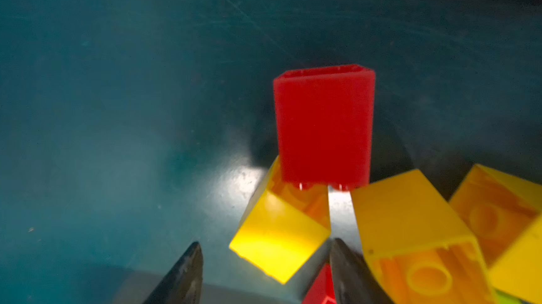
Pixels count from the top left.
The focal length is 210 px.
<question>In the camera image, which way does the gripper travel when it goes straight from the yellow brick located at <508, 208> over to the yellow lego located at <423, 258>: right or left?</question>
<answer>left</answer>
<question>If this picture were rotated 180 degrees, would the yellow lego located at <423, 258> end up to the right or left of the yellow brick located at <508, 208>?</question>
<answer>right</answer>
